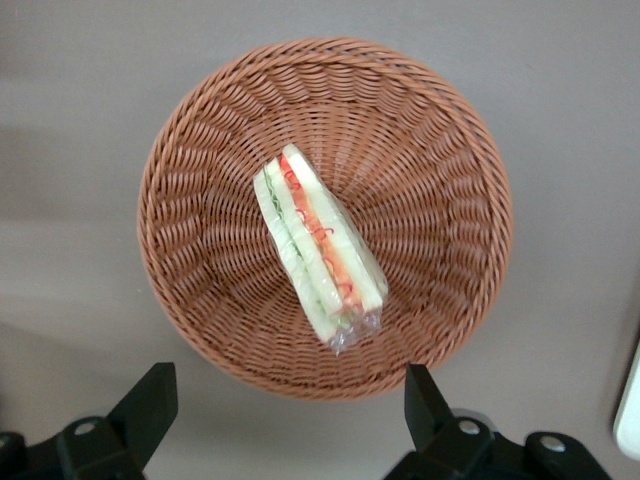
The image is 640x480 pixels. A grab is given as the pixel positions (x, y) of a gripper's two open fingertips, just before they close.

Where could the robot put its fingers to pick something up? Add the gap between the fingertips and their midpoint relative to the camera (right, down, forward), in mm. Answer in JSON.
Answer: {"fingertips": [[272, 296], [379, 228]], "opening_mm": 88, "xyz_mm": [1, 12, 264]}

